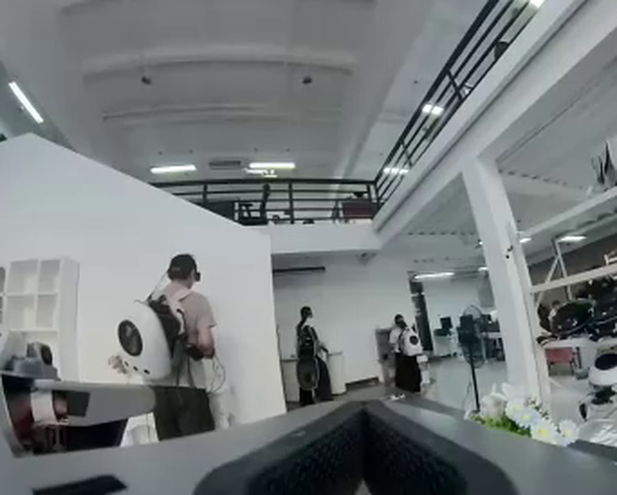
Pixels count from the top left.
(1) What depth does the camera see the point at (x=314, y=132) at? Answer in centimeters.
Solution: 694
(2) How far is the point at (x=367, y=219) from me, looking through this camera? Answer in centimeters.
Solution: 480
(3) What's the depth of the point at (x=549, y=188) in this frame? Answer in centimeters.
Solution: 272
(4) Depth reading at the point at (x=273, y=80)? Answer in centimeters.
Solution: 543
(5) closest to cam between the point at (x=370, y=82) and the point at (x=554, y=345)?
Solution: point at (x=554, y=345)
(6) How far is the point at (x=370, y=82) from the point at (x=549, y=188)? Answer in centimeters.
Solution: 360
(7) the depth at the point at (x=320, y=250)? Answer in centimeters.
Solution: 422
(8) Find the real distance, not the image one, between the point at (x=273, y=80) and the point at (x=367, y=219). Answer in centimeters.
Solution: 359
